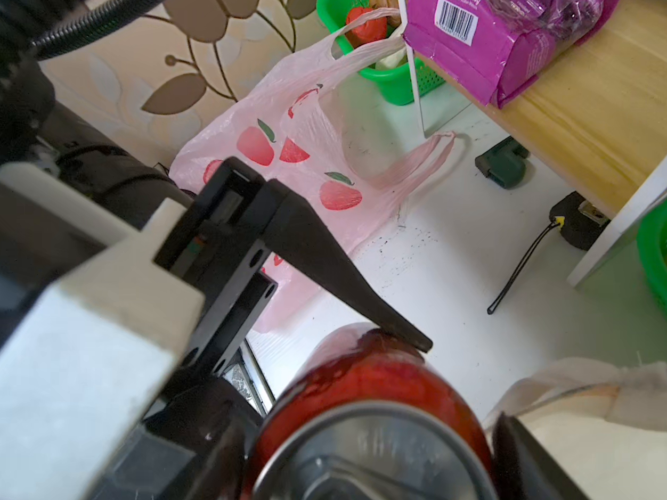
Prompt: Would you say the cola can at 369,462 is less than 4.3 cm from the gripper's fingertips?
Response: Yes.

